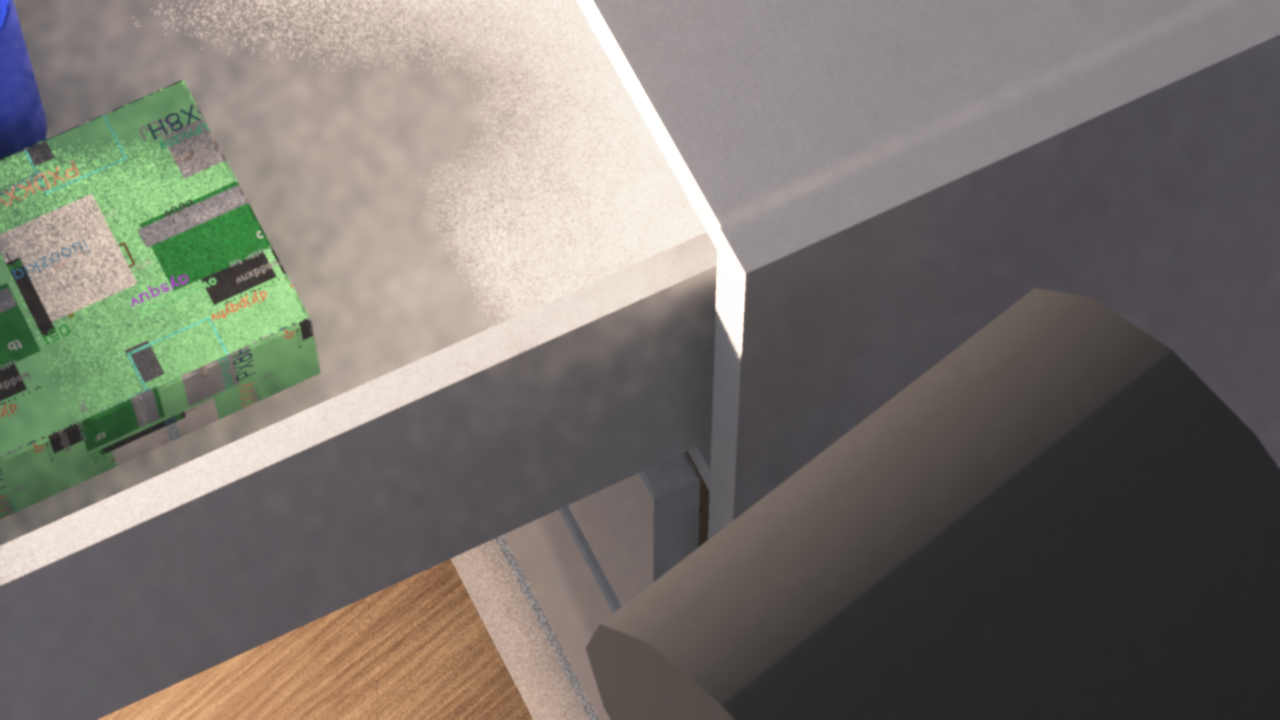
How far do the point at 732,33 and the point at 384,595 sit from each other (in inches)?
20.63

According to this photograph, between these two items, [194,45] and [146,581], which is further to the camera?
[194,45]

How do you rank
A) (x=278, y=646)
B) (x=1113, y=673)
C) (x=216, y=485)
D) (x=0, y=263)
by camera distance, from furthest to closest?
(x=278, y=646), (x=0, y=263), (x=216, y=485), (x=1113, y=673)

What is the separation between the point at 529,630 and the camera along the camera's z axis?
1216 millimetres

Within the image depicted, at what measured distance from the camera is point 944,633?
72.3 centimetres

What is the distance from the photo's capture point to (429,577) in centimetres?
132.9

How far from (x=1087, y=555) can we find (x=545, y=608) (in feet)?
1.48

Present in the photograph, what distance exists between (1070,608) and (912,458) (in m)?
0.04

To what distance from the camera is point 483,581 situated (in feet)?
4.15

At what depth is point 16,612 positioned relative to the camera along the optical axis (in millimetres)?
832

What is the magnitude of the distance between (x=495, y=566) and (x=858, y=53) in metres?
0.42

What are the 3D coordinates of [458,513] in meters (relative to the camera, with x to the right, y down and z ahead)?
(-0.040, 0.034, 0.897)

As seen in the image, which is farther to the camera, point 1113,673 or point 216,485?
point 216,485

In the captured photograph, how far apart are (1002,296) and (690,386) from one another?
2.83 inches

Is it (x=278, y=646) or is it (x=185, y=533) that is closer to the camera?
(x=185, y=533)

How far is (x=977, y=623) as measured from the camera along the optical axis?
724mm

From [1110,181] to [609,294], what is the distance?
0.11 m

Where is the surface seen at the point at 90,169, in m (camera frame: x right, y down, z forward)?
(-0.125, -0.043, 0.923)

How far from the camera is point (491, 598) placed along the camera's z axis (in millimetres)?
1264

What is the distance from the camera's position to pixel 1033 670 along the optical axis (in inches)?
28.51

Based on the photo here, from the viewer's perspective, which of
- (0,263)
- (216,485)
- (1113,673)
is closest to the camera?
(1113,673)

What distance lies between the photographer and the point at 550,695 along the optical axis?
1.23 m

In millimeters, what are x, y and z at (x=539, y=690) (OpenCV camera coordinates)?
(-31, 102, 1250)
